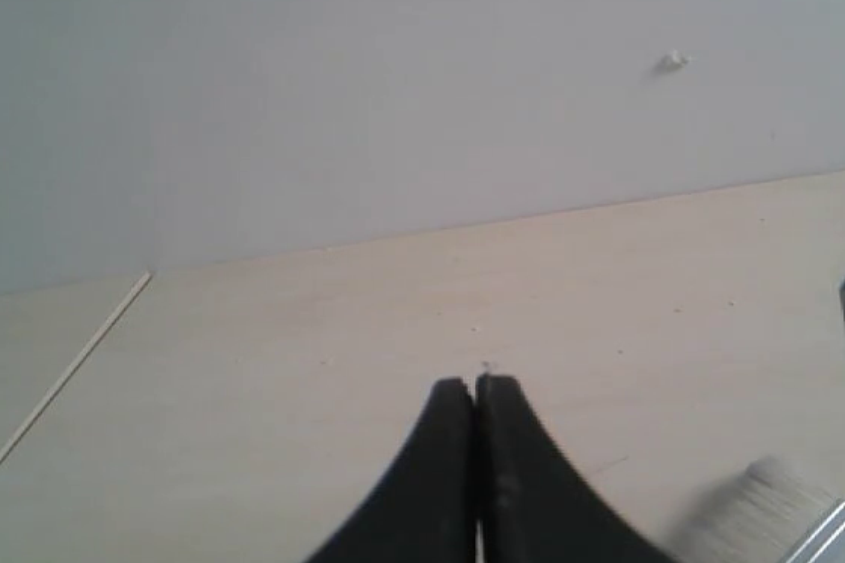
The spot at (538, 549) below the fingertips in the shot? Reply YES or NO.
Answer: YES.
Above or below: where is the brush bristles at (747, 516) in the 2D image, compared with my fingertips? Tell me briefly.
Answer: In the 2D image, the brush bristles at (747, 516) is below the fingertips.
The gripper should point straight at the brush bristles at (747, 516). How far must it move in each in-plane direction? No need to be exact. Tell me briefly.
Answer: It needs 131 mm right and 177 mm down.
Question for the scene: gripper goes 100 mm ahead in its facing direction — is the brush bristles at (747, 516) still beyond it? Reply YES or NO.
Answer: YES.
